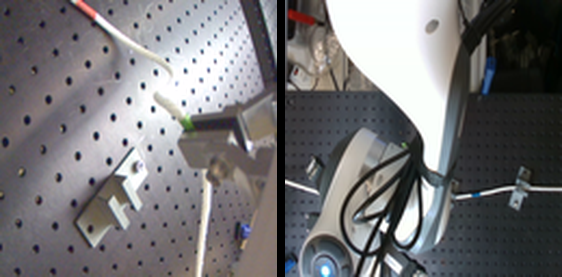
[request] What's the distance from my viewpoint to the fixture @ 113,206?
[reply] ~20.6 cm
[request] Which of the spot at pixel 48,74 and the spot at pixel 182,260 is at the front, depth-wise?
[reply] the spot at pixel 48,74
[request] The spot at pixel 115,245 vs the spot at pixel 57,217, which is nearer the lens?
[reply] the spot at pixel 57,217
